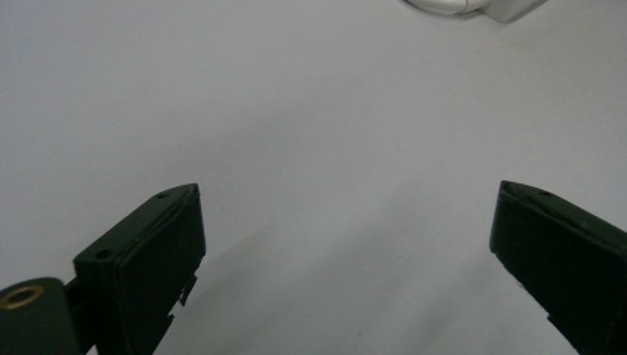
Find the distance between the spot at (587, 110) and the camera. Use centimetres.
17.9 cm from the camera.

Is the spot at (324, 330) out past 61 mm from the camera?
yes

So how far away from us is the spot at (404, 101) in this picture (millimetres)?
Roughly 172 mm from the viewpoint.

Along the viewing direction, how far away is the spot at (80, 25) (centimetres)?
About 18.7 cm.

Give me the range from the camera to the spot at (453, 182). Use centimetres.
The camera is 14.6 cm from the spot at (453, 182).

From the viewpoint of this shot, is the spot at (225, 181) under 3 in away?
no

